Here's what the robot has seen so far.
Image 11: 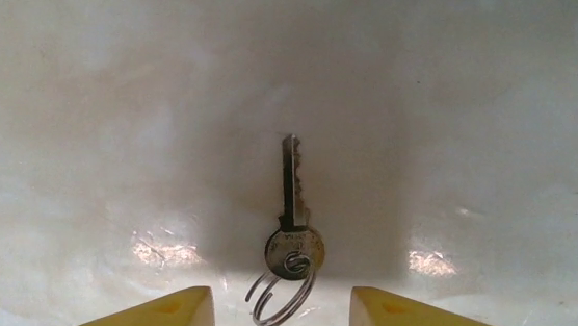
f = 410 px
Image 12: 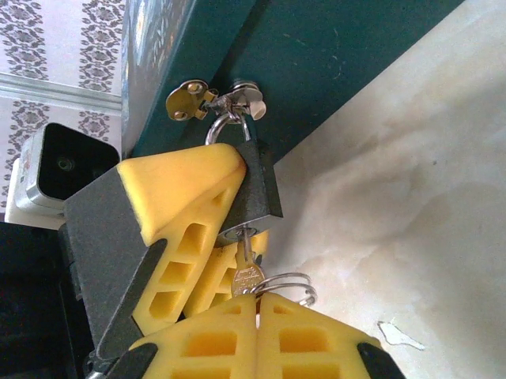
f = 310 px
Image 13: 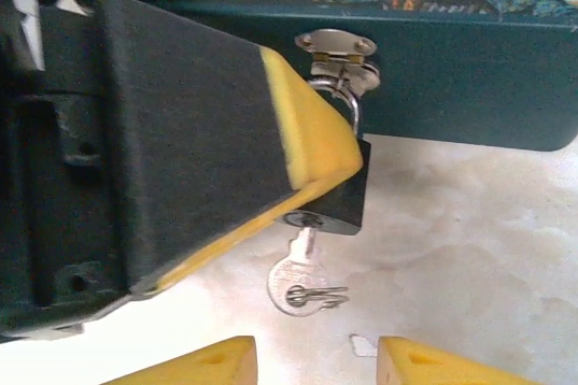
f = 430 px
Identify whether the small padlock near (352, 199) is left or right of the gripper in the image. right
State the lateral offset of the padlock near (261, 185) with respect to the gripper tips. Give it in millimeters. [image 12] 2 millimeters to the right
